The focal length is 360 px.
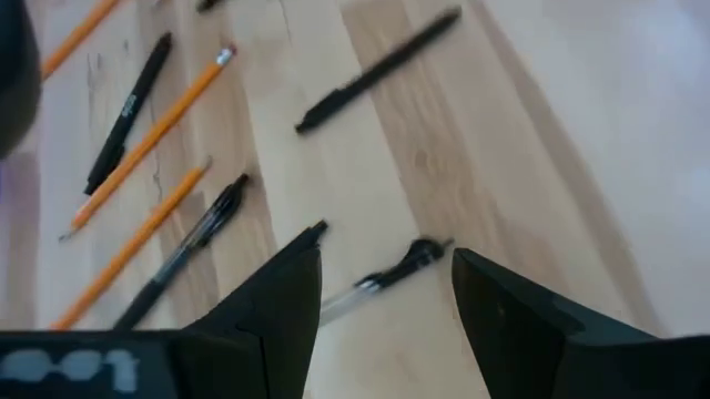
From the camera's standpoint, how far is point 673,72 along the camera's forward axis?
22.4 centimetres

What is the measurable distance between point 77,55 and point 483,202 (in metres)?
0.357

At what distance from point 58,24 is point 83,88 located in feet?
0.275

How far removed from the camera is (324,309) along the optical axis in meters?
0.215

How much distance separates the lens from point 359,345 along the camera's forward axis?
206 millimetres

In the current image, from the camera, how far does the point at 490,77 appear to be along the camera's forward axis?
0.797ft

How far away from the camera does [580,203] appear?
0.690 feet

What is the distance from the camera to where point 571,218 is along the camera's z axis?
20.9 cm

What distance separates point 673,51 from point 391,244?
0.220 meters

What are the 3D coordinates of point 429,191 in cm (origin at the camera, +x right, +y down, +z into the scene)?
(4.6, -0.8, 22.7)

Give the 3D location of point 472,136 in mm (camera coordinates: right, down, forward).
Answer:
(74, -43, 233)

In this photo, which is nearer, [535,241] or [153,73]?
[535,241]

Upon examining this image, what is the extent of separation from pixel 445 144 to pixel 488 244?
0.069 meters

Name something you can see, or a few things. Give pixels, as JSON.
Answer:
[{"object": "clear-barrelled pen", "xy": [384, 274]}]

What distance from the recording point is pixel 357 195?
0.233 metres

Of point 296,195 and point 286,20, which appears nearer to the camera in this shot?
point 296,195

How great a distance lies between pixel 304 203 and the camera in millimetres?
237
